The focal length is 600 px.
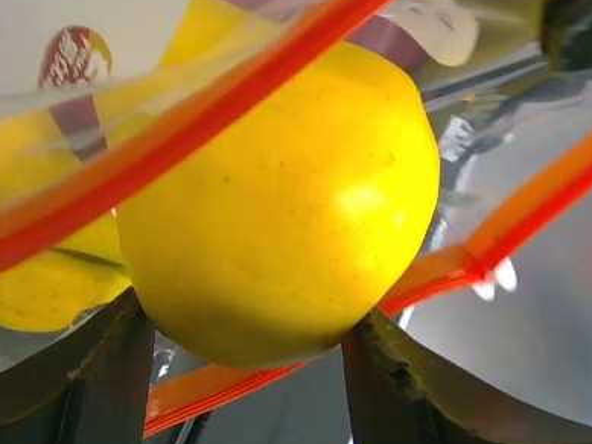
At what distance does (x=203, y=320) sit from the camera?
113mm

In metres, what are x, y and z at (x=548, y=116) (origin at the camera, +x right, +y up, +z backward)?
(0.223, 0.094, -0.539)

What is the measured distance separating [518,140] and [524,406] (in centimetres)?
47.7

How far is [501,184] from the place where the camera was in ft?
1.68

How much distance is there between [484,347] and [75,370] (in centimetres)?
48.0

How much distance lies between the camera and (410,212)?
0.11 metres

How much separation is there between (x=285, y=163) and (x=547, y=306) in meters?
0.53

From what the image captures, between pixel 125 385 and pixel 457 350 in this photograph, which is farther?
pixel 457 350

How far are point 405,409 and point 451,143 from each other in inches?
16.41

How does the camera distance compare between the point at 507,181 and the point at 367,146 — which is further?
the point at 507,181

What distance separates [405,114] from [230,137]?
32 millimetres

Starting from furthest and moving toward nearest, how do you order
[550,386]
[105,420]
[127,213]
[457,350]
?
[550,386]
[457,350]
[127,213]
[105,420]

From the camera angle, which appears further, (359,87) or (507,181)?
(507,181)

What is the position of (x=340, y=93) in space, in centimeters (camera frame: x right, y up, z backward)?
(0.7, 2.2, -10.3)

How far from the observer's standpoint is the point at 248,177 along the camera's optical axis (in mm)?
101

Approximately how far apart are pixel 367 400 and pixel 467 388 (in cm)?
2.4

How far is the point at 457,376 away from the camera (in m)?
0.09

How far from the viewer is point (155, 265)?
0.368 feet

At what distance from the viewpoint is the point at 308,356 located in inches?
4.88

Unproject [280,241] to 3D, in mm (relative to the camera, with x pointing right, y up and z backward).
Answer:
(-3, -3, -103)

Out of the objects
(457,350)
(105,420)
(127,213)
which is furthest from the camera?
(457,350)

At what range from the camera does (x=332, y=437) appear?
0.43 meters

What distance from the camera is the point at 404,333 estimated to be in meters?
0.11
